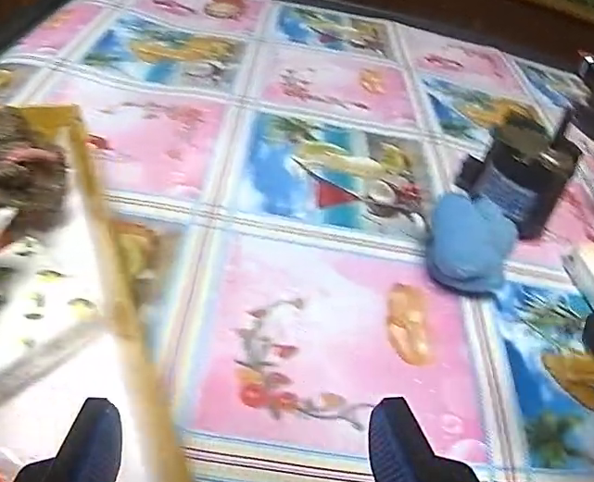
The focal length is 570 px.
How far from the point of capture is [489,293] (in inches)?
12.36

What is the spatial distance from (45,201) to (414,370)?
0.640 feet

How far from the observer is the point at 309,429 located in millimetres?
225

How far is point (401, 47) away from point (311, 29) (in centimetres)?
10.2

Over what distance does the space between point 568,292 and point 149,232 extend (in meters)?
0.254

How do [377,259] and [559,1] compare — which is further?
[559,1]

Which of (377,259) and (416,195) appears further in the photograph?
(416,195)

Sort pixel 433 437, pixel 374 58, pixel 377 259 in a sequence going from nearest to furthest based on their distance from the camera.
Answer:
pixel 433 437
pixel 377 259
pixel 374 58

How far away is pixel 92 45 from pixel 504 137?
342 mm

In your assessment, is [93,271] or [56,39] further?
[56,39]

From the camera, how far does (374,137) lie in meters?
0.428

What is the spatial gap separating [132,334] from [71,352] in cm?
4.3

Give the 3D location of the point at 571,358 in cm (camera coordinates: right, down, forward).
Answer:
(15.3, 6.3, 28.6)

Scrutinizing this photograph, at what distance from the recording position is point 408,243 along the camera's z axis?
1.093 ft

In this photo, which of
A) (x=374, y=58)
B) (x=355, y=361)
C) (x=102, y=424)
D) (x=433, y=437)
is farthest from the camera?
(x=374, y=58)

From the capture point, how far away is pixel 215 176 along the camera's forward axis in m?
0.348

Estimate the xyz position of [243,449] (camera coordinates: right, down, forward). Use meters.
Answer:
(-0.020, 0.081, 0.212)

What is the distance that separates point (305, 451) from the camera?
0.711 ft

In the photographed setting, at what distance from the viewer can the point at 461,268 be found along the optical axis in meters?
0.281

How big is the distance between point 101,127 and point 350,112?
0.645 ft

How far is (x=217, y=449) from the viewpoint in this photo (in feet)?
0.688

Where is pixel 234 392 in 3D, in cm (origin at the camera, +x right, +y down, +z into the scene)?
(-2.6, 6.4, 23.2)

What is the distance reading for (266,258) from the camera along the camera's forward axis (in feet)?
0.986
